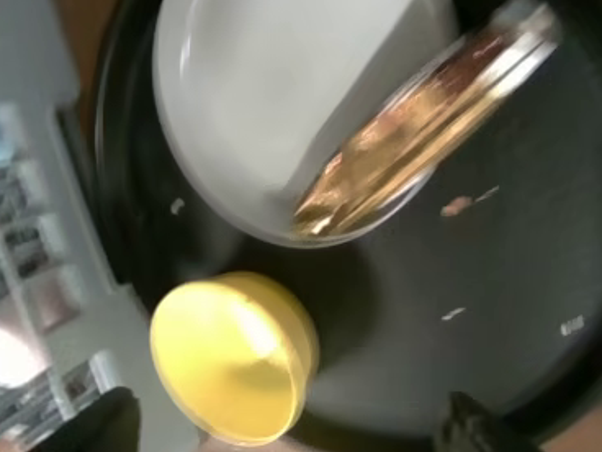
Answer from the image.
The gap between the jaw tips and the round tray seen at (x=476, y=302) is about 0.233 m.
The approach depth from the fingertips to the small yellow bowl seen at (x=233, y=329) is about 0.252 m.
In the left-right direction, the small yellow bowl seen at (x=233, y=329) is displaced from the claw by 0.040 m left.
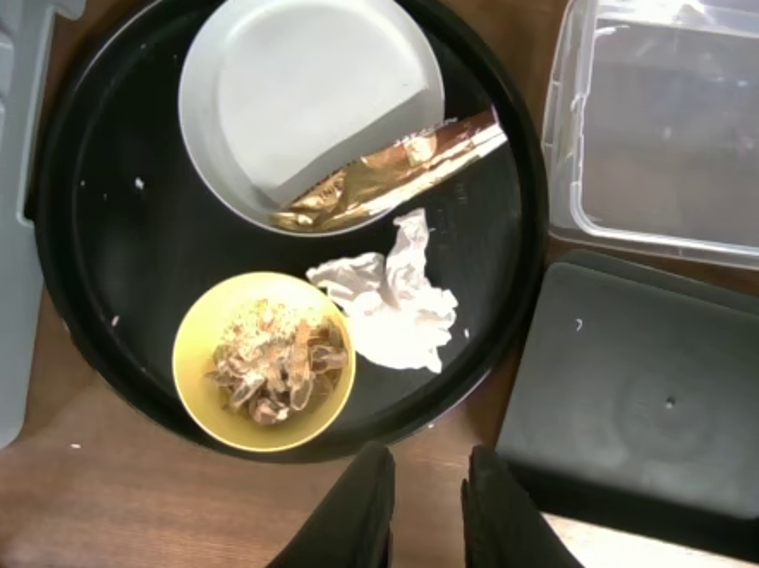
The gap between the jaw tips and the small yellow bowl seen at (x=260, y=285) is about 0.307 m.
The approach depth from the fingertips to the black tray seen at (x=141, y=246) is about 0.306 m.
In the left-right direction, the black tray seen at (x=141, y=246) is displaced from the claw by 0.211 m left.
